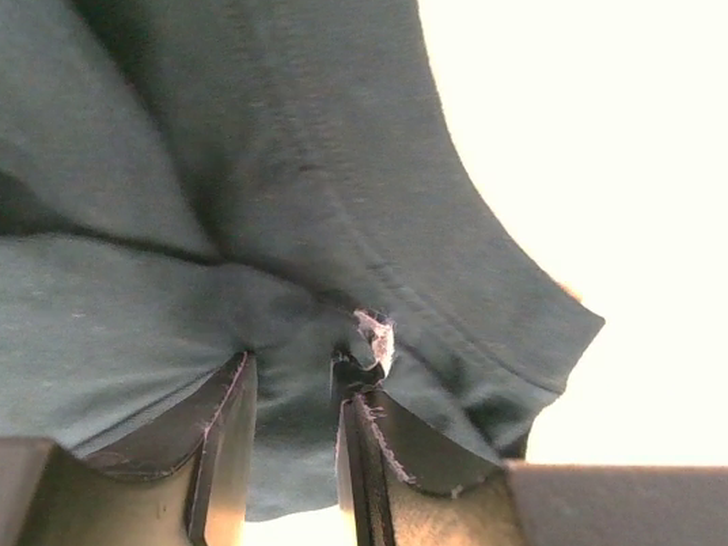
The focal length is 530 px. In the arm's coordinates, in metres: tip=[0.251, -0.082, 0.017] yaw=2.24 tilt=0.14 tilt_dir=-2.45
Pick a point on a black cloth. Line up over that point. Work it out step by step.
Black cloth: at (139, 179)
Spot straight below the gripper: (292, 366)
Offset right in the picture ≈ -0.031 m
Offset up in the picture ≈ 0.059 m
Picture right, in the arm's axes = (cos(yaw), sin(yaw)) = (cos(2.24), sin(2.24)) = (-0.620, 0.784)
Picture up, in the arm's axes = (-sin(yaw), cos(yaw)) = (-0.784, -0.620)
Move = offset right · picture right + offset up · picture up = -0.031 · (-0.620, 0.784) + 0.059 · (-0.784, -0.620) = (-0.027, -0.061) m
Goal = tip + move = (0.251, -0.082) + (-0.027, -0.061) = (0.224, -0.143) m
Distance to move = √((-0.027)² + (-0.061)²) = 0.067 m
Lined up already (within 0.02 m)? 0.067 ≥ 0.02, so no
